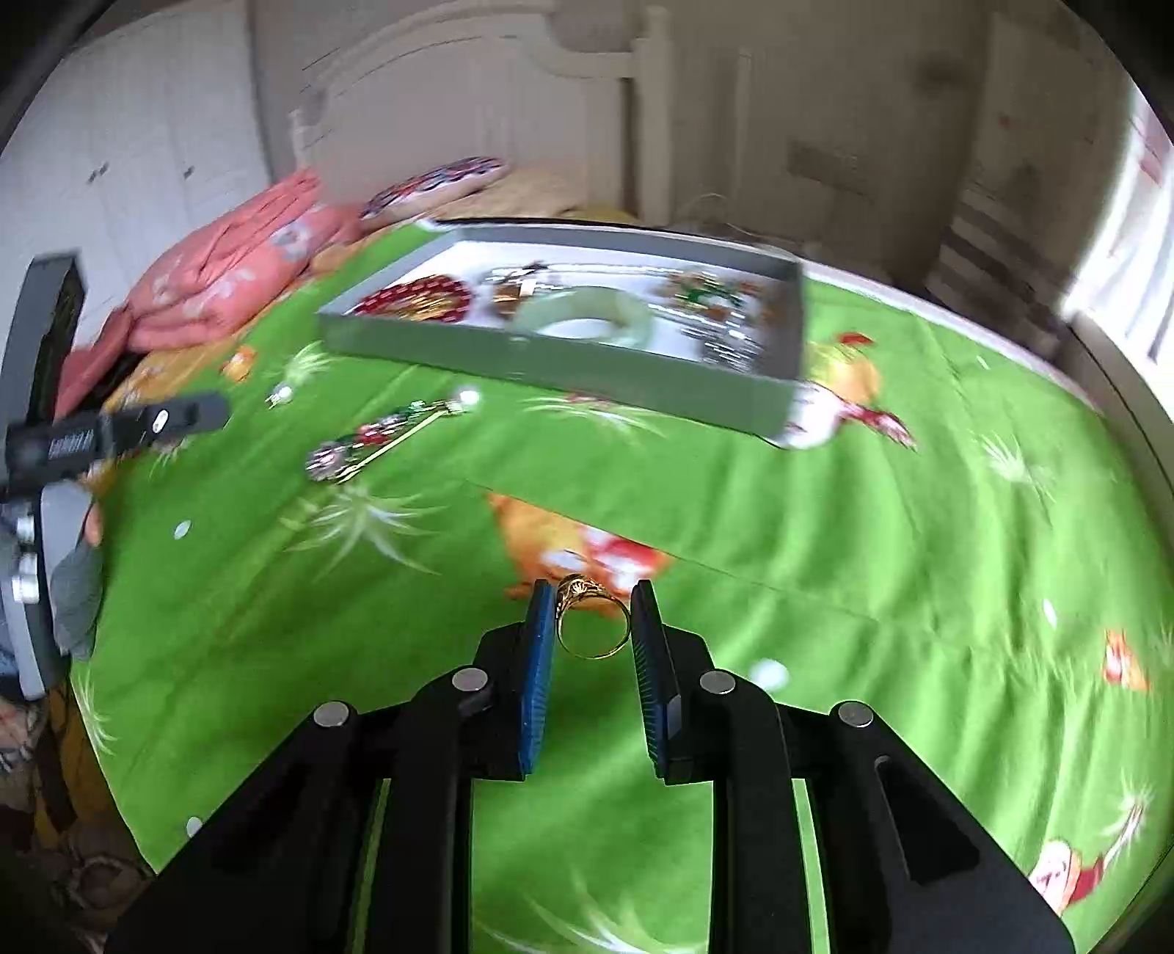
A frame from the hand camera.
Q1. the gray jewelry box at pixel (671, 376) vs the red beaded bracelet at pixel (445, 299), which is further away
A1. the red beaded bracelet

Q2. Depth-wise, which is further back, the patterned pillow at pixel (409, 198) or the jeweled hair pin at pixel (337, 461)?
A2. the patterned pillow

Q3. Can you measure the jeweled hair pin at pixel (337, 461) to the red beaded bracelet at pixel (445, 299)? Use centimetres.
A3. 15.0 cm

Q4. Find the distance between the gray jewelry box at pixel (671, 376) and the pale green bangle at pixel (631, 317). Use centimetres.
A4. 7.6 cm

